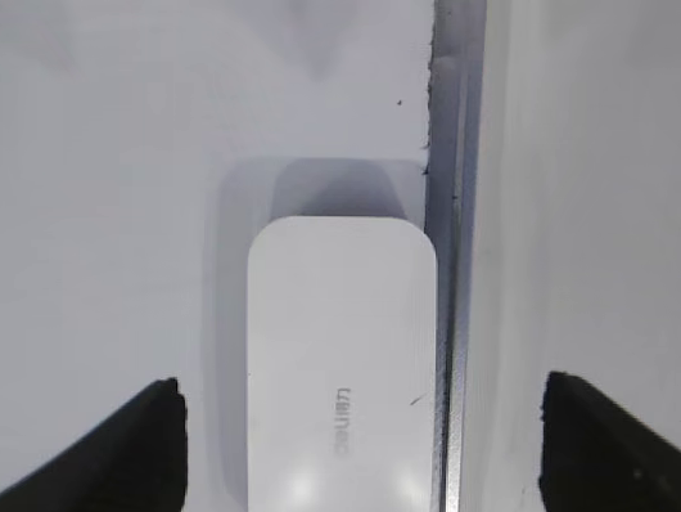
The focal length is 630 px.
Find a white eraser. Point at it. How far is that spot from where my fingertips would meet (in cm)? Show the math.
Where the fingertips would meet: pixel (363, 417), depth: about 12.1 cm
White eraser: pixel (342, 286), depth: about 20.5 cm
Ahead = object depth - fingertip depth = 20.5 - 12.1 = 8.4 cm
Right of the fingertips: about -0.8 cm
Down from the fingertips: about -2.5 cm
Total distance = sqrt(ahead^2 + right^2 + down^2) = sqrt(8.4^2 + (-0.8)^2 + (-2.5)^2) = 8.8 cm
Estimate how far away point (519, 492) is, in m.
0.256
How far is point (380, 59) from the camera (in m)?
0.221
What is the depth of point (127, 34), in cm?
21.7
